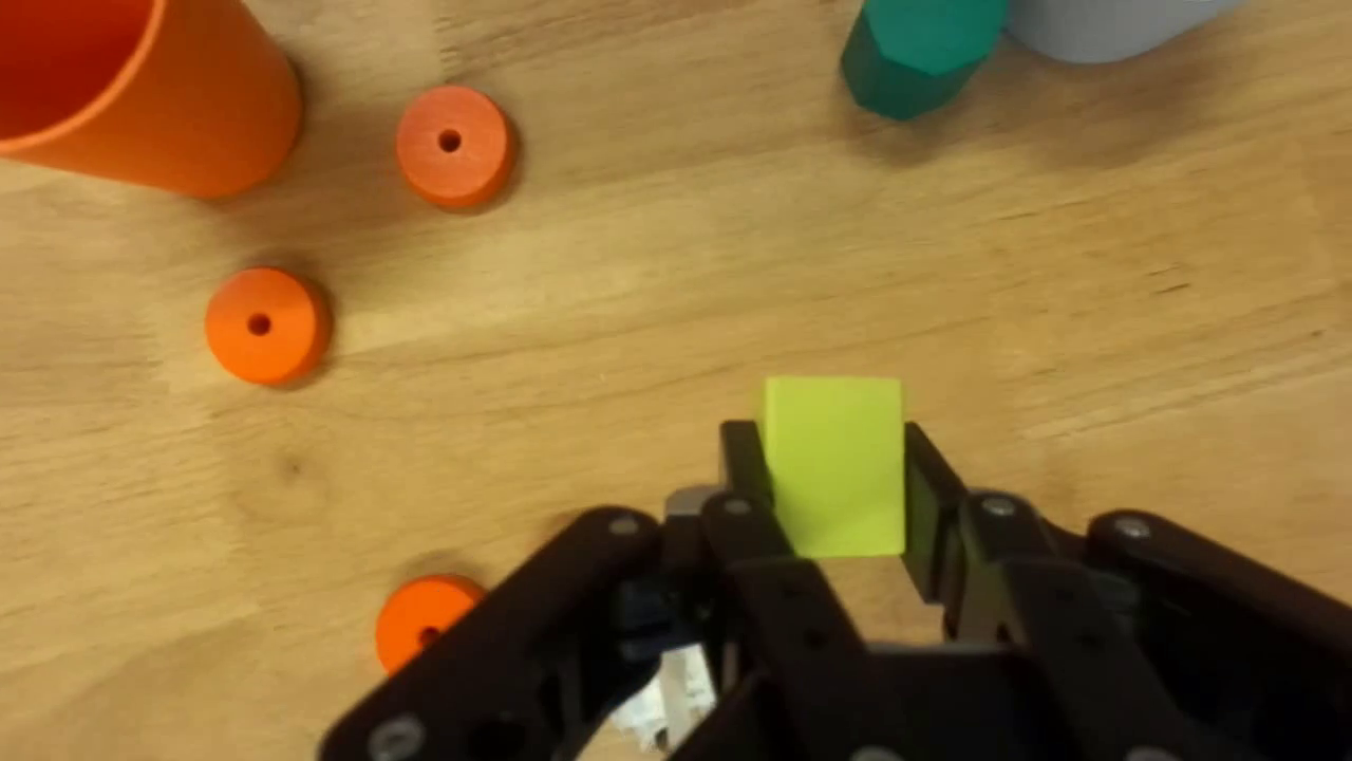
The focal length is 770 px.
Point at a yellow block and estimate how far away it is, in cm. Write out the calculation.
Location: (834, 466)
Edges: (831, 376), (833, 557)
Apparent size = sqrt((833 - 831)^2 + (557 - 376)^2) = 181 px
True size ≈ 3.5 cm
Distance = focal length * true size / apparent size = 770 * 3.5 / 181 = 14.9 cm
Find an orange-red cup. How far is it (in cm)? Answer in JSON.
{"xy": [202, 106], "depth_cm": 19.4}
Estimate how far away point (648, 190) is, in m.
0.251
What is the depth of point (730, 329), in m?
0.251
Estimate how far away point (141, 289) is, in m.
0.253
